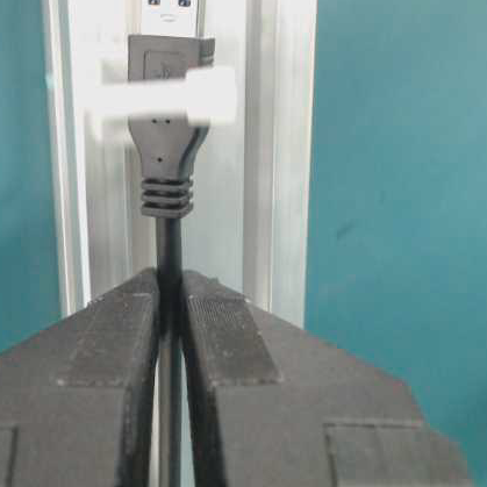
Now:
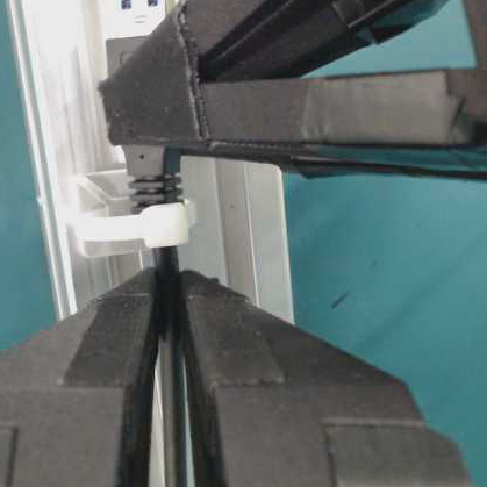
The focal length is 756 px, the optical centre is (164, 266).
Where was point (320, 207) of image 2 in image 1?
[336, 131]
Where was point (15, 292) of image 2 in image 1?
[12, 182]
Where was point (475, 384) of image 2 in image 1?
[464, 333]
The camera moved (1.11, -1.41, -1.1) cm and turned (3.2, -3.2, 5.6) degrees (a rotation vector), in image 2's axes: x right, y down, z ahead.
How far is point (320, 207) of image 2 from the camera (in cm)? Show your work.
In image 1: (336, 131)
Lens distortion: small
Corrected for the turn = (336, 131) rotated by (-3.2, 3.2, -5.6) degrees = (367, 154)
Shift in y = 154 - 207 = -53 px
Pixels from centre = 154 - 266 = -112 px
Depth = (focal length * move down - pixels from centre * move ahead) / shift = (756 * (-1.41) - (-112) * (-1.1)) / (-53) = (-1065.96 - 123.2) / (-53) = -1189.16 / (-53) = 22.4 cm
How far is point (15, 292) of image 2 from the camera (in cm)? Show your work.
In image 1: (12, 182)
Lens distortion: small
Corrected for the turn = (12, 182) rotated by (-3.2, 3.2, -5.6) degrees = (51, 238)
Shift in y = 238 - 292 = -54 px
Pixels from centre = 238 - 266 = -28 px
Depth = (focal length * move down - pixels from centre * move ahead) / shift = (756 * (-1.41) - (-28) * (-1.1)) / (-54) = (-1065.96 - 30.8) / (-54) = -1096.76 / (-54) = 20.3 cm
